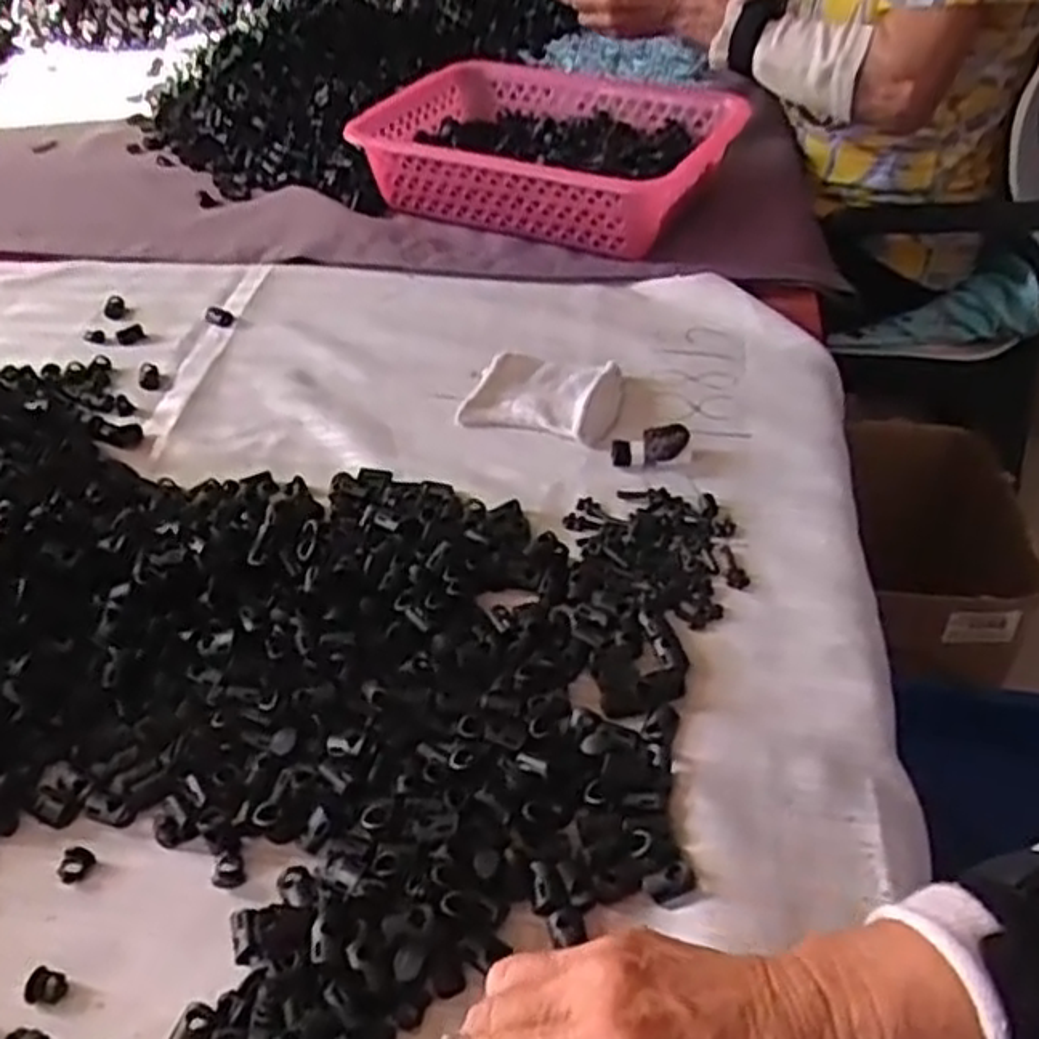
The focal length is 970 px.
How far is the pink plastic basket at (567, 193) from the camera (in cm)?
72.2
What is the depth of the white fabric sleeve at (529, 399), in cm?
59.1
